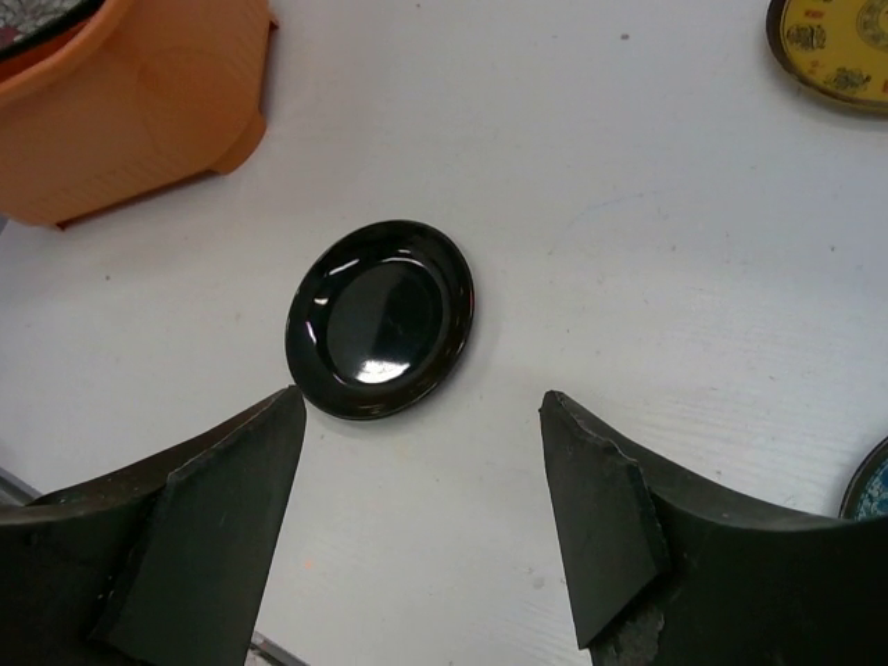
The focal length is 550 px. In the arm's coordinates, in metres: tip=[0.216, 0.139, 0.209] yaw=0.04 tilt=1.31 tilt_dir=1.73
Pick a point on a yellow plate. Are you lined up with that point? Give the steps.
Yellow plate: at (830, 42)
Where the gripper would land if lowered straight down: (566, 490)
Gap right in the picture: about 0.185 m
Gap up in the picture: about 0.255 m
Picture right, in the arm's axes = (cos(yaw), sin(yaw)) = (cos(0.04), sin(0.04)) = (0.999, 0.040)
Picture up, in the arm's axes = (-sin(yaw), cos(yaw)) = (-0.040, 0.999)
Move = gap right * picture right + gap up * picture up = 0.185 * (0.999, 0.040) + 0.255 * (-0.040, 0.999) = (0.175, 0.262) m
Target = tip + move = (0.216, 0.139) + (0.175, 0.262) = (0.391, 0.401) m
Distance to move = sqrt(0.175^2 + 0.262^2) = 0.315 m
Lined up (within 0.02 m)? 0.315 >= 0.02, so no
